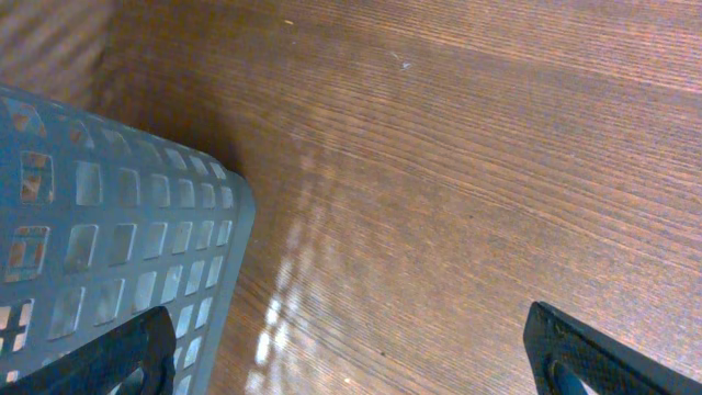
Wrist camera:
viewer distance to the grey perforated plastic basket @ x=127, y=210 (meters):
0.20
the grey perforated plastic basket L/R of the jaws:
left
